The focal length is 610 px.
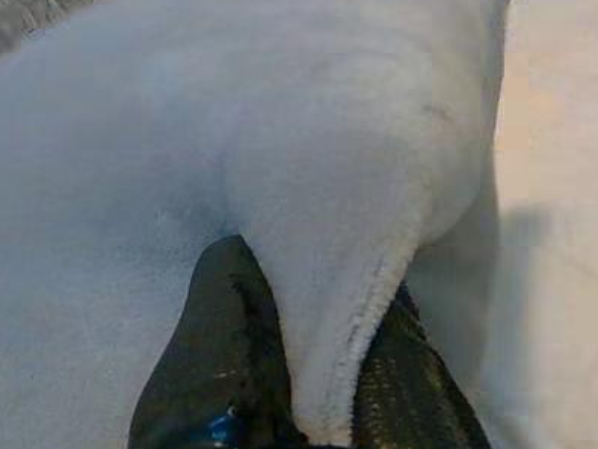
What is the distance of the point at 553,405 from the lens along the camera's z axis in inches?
13.12

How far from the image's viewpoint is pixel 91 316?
3.96 inches

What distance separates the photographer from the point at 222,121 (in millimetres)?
108

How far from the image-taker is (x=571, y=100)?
0.551 m

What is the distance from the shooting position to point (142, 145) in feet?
0.375

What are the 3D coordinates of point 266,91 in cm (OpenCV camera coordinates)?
(-0.6, -2.4, 10.9)

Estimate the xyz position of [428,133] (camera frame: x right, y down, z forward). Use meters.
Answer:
(0.018, -0.013, 0.089)

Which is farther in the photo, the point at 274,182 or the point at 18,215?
the point at 18,215

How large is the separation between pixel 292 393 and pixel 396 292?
0.66 inches

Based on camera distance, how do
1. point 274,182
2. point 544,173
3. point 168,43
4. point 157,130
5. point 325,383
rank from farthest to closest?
point 544,173
point 168,43
point 157,130
point 274,182
point 325,383

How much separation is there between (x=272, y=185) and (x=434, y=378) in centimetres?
3.5

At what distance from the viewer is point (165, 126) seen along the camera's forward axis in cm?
11.5

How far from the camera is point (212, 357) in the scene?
6.6 cm

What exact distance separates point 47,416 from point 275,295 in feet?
0.143

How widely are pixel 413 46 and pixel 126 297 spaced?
0.073 metres

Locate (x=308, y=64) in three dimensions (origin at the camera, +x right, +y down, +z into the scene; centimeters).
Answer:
(0.1, -3.0, 11.4)

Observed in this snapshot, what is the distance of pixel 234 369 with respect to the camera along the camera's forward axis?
0.064 meters

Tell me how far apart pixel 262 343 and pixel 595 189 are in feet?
1.441

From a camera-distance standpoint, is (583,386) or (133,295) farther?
(583,386)

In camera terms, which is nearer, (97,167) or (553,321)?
(97,167)

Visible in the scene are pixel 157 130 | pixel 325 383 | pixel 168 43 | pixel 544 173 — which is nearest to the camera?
pixel 325 383

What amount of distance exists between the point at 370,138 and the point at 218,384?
0.040 metres

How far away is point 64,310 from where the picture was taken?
0.102 meters
